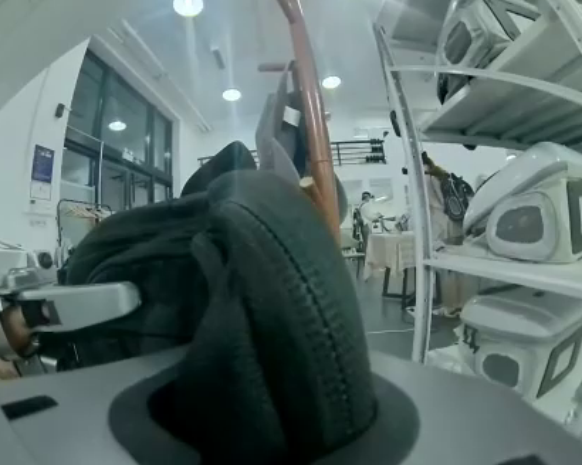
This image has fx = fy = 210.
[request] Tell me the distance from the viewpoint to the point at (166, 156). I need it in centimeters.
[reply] Depth: 498.0cm.
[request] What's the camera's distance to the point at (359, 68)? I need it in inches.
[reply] 164.8in from the camera.
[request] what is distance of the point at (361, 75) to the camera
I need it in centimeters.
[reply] 441.7cm.
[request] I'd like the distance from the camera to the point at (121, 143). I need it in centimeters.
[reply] I'd say 333.9cm.
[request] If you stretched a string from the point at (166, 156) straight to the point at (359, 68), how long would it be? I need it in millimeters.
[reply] Looks like 5291mm.
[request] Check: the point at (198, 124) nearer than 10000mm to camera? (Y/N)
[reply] Y
